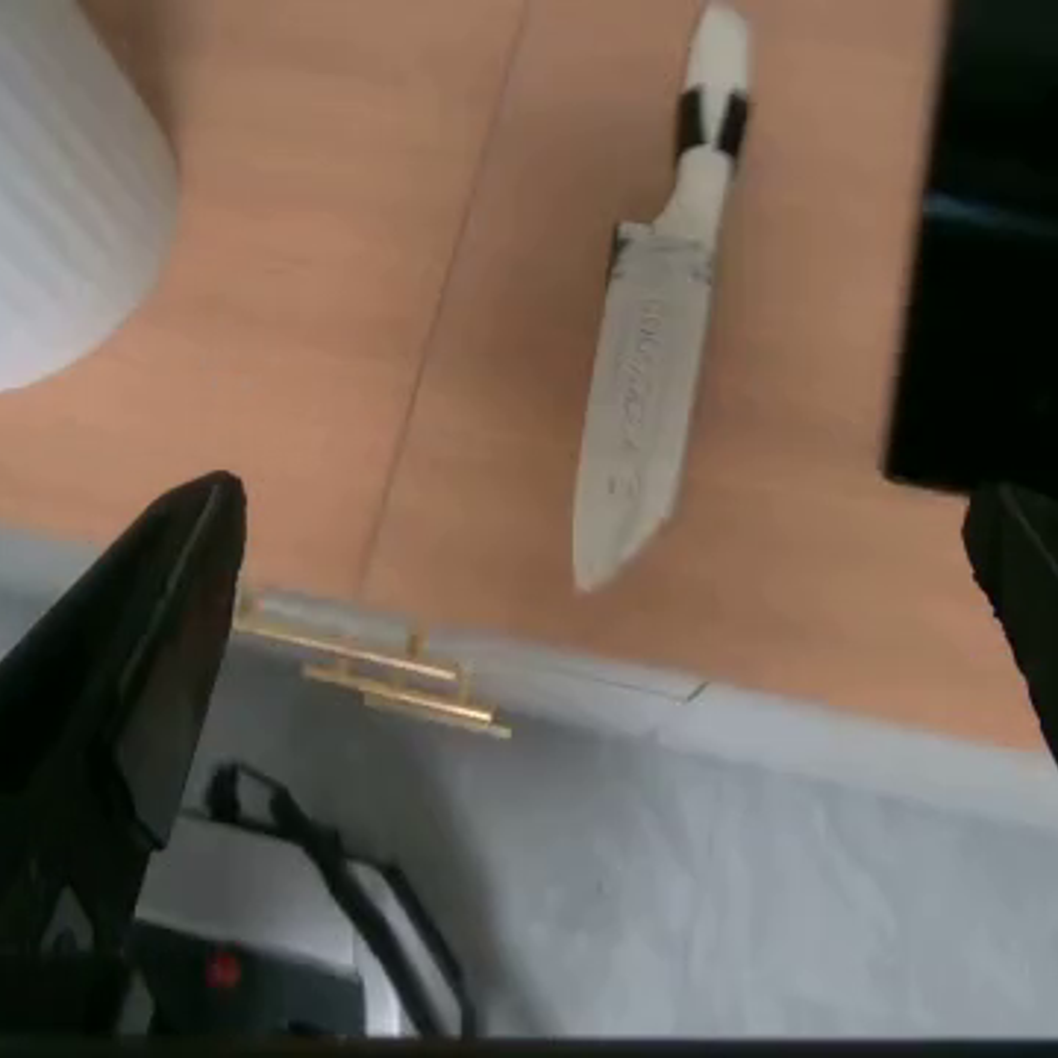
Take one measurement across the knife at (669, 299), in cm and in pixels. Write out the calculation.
Actual span ~ 4.1 cm
Endpoints: (608, 288), (706, 307)
Span in the image = sqrt((706 - 608)**2 + (307 - 288)**2) = 100 px
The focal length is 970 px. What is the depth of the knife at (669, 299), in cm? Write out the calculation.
Distance = focal length * actual span / span in the image = 970 * 4.1 / 100 = 39.8 cm
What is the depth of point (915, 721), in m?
0.35
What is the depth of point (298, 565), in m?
0.38
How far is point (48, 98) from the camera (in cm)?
32.3
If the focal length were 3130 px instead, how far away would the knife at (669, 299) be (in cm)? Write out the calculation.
Distance = focal length * actual span / span in the image = 3130 * 4.1 / 100 = 128.3 cm
